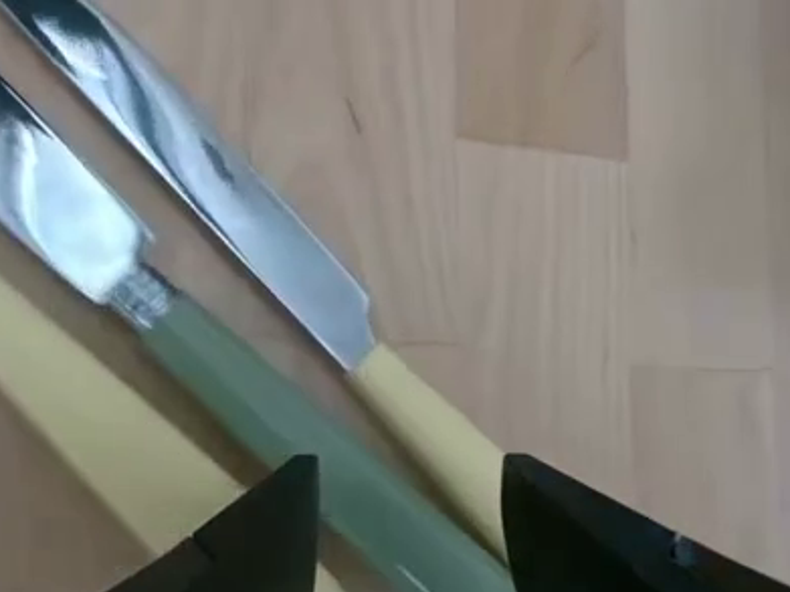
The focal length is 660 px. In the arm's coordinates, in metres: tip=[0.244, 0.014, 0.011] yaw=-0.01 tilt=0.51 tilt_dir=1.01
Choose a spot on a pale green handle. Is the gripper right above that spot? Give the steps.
Pale green handle: pixel (338, 471)
Spot straight below the gripper: (376, 469)
Gap right in the picture ≈ -0.007 m
Gap up in the picture ≈ 0.000 m
Picture right, in the arm's axes = (cos(yaw), sin(yaw)) = (cos(-0.01), sin(-0.01)) = (1.000, -0.010)
Picture up, in the arm's axes = (-sin(yaw), cos(yaw)) = (0.010, 1.000)
Move = gap right × picture right + gap up × picture up = -0.007 × (1.000, -0.010) + 0.000 × (0.010, 1.000) = (-0.007, 0.000) m
New position = tip + move = (0.244, 0.014) + (-0.007, 0.000) = (0.237, 0.014) m
Length of the move = √((-0.007)² + 0.000²) = 0.007 m
Lined up (within 0.02 m)? 0.007 < 0.02, so yes
